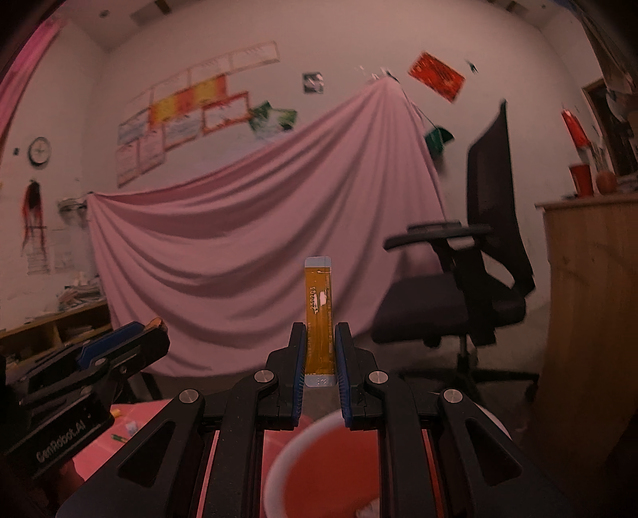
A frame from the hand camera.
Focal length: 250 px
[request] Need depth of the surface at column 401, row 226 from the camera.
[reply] 39.6in, roughly.
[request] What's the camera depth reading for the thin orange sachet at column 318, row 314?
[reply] The camera is 4.9in from the thin orange sachet at column 318, row 314.
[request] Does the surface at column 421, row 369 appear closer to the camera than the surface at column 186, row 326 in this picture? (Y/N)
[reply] Y
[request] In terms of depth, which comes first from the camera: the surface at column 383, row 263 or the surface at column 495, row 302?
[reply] It's the surface at column 495, row 302.
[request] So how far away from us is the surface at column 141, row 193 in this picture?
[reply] Roughly 38.6in from the viewpoint.
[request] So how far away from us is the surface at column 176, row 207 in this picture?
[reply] It's 39.6in away.
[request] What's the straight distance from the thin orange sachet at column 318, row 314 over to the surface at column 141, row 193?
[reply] Roughly 51.4in.
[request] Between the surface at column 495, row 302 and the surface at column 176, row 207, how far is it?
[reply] approx 50.1in
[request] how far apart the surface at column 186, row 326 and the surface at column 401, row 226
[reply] I get 42.8in.
